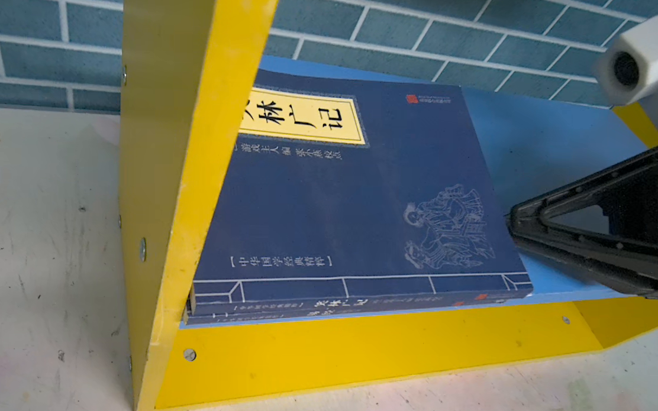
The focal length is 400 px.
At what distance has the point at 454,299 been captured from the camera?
216 millimetres

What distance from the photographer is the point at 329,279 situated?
0.180 meters

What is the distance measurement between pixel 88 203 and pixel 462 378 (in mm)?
385

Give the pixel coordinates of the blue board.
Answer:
(543,142)

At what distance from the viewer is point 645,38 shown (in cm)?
26.0

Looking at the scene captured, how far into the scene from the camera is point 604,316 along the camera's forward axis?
19.64 inches

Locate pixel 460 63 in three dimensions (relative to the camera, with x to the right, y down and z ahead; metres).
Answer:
(0.161, -0.166, 0.627)

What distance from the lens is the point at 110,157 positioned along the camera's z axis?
1.240ft

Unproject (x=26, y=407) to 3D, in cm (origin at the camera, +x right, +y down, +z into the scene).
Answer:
(-20.0, 12.3, 21.2)

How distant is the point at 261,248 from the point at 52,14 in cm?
35.0

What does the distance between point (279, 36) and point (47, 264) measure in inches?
13.13

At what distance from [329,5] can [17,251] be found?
0.388m

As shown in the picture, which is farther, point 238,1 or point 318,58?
point 318,58

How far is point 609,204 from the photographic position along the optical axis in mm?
256

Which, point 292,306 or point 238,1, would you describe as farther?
point 292,306

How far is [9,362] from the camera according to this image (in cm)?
22.3

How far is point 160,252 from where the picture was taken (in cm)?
13.2

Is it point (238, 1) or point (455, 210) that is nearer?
point (238, 1)
